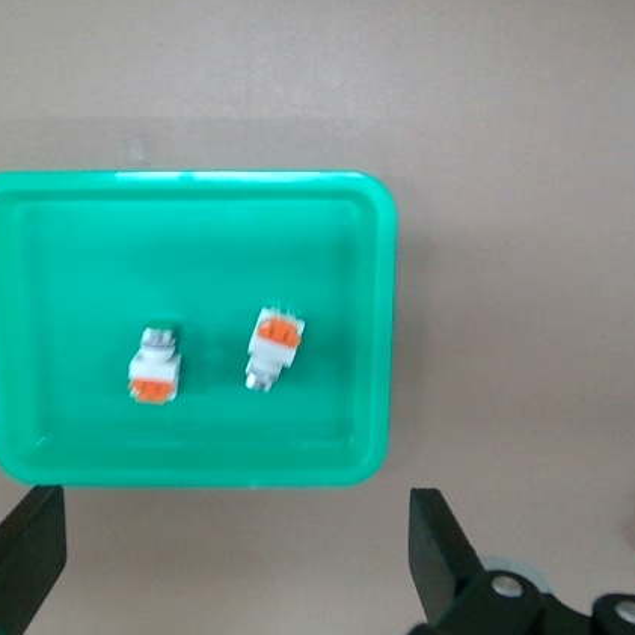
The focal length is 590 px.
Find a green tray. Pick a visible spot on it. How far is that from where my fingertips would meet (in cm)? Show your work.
Where the fingertips would meet: pixel (239, 500), depth ≈ 16.4 cm
Green tray: pixel (82, 257), depth ≈ 48.1 cm
Forward = object depth - fingertip depth = 48.1 - 16.4 = 31.7 cm
Right of the fingertips ≈ -15.0 cm
Down from the fingertips ≈ -8.1 cm
Total distance = √(forward² + right² + down²) = √(31.7² + (-15.0)² + (-8.1)²) = 36.0 cm
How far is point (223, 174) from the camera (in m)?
0.45
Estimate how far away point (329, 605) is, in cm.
55.1
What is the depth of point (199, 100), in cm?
45.6
